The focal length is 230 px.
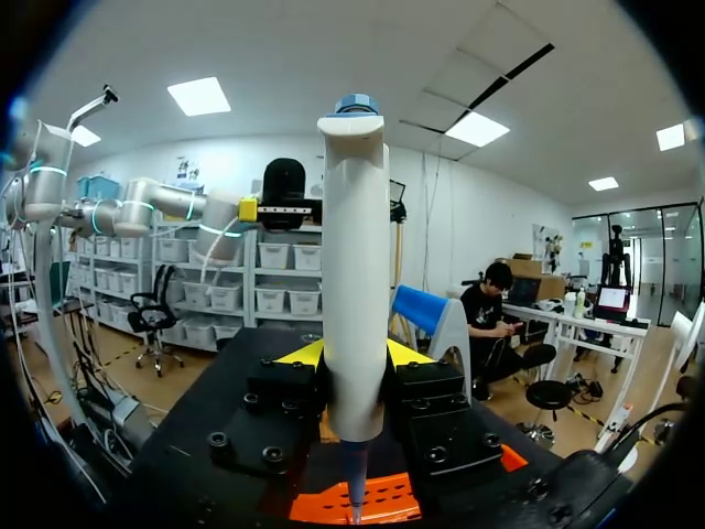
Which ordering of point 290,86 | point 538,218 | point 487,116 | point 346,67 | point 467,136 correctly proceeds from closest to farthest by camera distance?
1. point 346,67
2. point 290,86
3. point 487,116
4. point 467,136
5. point 538,218

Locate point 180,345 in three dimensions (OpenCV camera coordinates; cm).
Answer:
(-199.4, 99.7, 191.7)

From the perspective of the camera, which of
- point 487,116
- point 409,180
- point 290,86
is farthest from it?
point 409,180

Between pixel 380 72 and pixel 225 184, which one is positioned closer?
pixel 380 72

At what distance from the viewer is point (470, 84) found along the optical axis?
4.664 ft

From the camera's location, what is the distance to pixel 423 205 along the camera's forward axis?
2909 mm

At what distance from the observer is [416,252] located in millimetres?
2863

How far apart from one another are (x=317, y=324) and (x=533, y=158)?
3.643 meters

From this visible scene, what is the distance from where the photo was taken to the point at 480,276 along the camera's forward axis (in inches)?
98.72

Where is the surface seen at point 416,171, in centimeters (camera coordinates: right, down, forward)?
(80.4, -115.1, 290.9)

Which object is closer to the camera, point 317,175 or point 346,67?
point 346,67

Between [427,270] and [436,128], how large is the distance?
177.5cm

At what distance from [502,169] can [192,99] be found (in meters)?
4.291

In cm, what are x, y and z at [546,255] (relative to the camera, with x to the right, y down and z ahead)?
(375.3, -3.7, 346.8)

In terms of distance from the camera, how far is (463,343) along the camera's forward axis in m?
0.346

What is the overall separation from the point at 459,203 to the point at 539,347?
2.446 m

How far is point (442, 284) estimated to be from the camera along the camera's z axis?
2948 mm

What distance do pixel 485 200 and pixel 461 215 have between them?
0.608 meters

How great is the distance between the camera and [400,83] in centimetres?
160.5

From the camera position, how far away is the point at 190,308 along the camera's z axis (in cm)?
185.5

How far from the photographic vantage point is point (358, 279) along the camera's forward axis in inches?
3.19

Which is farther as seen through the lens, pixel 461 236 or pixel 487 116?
pixel 461 236

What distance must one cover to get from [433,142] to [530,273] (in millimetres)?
2504
